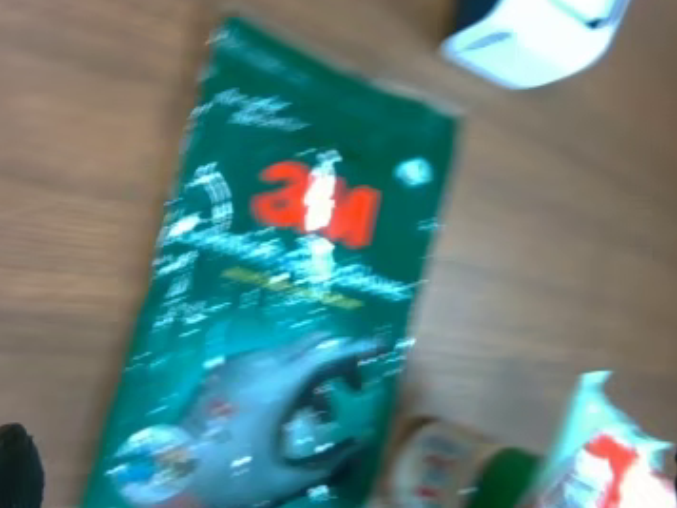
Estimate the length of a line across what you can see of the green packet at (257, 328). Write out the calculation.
Physical size ≈ 12.6 cm
Edges: (146, 296), (400, 371)
Apparent size = √((400 − 146)² + (371 − 296)²) = 265 px
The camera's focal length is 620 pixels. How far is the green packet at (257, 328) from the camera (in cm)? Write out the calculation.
Distance = focal length × physical size / apparent size = 620 × 12.6 / 265 = 29.5 cm
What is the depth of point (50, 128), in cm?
25.0
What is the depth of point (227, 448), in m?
0.280
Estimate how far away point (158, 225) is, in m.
0.278
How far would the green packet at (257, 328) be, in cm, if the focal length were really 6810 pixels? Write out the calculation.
Distance = focal length × physical size / apparent size = 6810 × 12.6 / 265 = 323.8 cm
